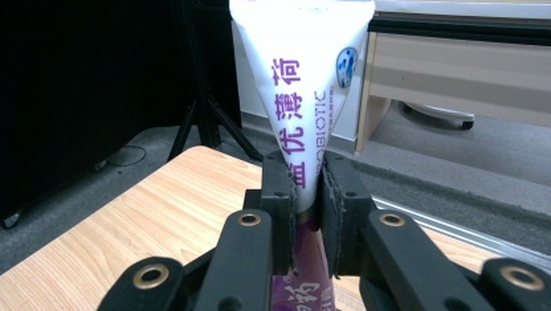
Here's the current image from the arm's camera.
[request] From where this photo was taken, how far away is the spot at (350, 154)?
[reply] Roughly 58 in
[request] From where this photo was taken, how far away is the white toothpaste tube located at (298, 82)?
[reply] Roughly 3 in
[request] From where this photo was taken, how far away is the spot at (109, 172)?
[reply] Roughly 59 in
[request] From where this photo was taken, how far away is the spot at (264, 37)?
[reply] Roughly 3 in
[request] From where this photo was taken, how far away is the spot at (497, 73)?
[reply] Roughly 40 in
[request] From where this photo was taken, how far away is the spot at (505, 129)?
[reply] Roughly 62 in
